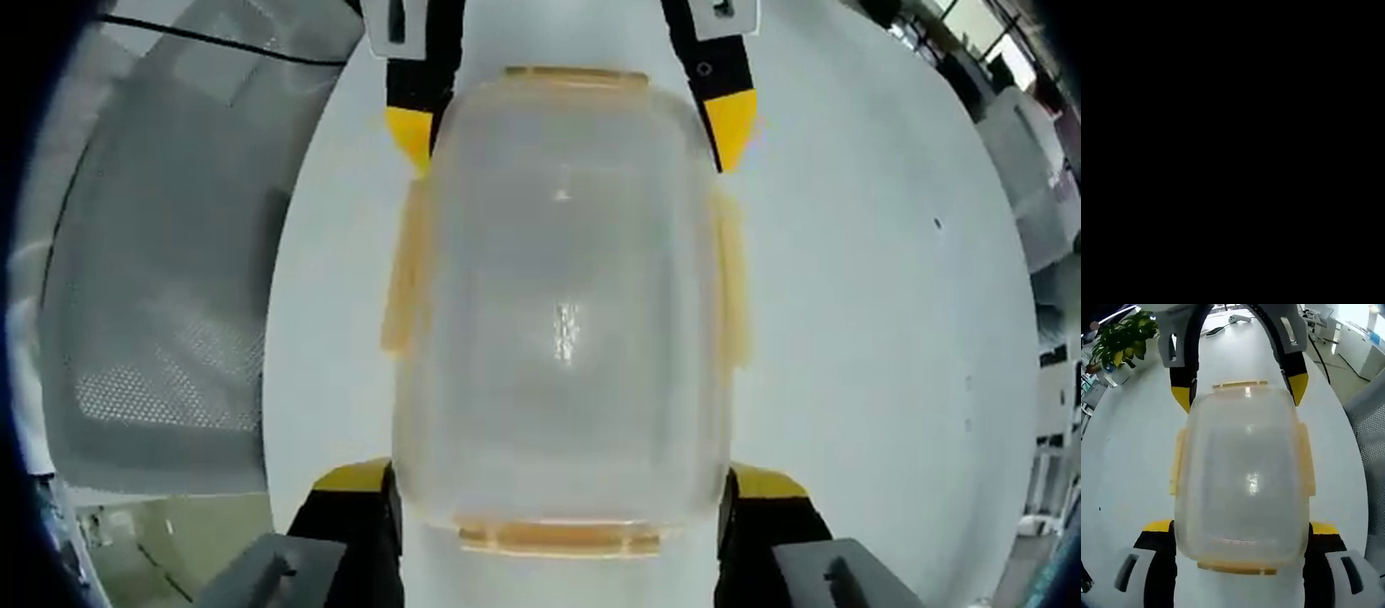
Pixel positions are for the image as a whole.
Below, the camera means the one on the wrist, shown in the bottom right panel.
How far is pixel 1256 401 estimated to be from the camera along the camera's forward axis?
0.136 m

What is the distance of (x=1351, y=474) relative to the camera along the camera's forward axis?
0.469 feet

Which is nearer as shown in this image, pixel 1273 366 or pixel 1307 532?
pixel 1307 532

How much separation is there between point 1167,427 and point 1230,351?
0.281 meters

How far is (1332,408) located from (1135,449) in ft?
1.326

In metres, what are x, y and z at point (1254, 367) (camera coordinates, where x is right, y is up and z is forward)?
(0.045, 0.200, 0.253)

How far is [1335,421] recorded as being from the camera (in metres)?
0.177

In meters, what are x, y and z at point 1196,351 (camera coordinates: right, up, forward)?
(-0.036, 0.097, 0.092)

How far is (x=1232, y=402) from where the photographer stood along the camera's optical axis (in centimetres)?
14.2

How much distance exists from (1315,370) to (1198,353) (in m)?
0.351

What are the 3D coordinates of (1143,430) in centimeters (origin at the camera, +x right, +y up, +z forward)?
(-20.2, 5.9, 24.9)

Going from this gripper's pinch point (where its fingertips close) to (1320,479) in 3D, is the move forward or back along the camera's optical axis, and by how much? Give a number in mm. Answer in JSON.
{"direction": "forward", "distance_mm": 30}

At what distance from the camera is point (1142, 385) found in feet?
1.130

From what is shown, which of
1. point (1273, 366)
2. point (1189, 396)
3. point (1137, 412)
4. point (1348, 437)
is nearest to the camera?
point (1189, 396)

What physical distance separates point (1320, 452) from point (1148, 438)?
30.9cm

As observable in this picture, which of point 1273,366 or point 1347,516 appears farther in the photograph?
point 1273,366

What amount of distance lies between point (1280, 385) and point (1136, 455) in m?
0.321

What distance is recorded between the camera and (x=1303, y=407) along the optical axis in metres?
0.195

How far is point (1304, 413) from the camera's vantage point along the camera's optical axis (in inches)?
7.52

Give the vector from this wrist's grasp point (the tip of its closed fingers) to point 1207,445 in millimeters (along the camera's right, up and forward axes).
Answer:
(-33, 65, 13)

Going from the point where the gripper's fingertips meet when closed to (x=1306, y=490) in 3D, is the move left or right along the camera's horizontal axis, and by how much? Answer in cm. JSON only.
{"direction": "right", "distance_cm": 5.1}

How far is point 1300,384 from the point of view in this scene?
101 millimetres

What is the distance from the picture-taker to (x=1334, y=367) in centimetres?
118.6

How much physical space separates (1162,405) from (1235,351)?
0.251m

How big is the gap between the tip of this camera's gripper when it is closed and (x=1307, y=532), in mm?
66

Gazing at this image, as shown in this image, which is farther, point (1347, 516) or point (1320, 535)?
point (1347, 516)

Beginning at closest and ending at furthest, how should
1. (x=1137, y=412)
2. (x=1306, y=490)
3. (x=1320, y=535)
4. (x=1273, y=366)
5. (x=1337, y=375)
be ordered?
(x=1320, y=535) < (x=1306, y=490) < (x=1273, y=366) < (x=1137, y=412) < (x=1337, y=375)
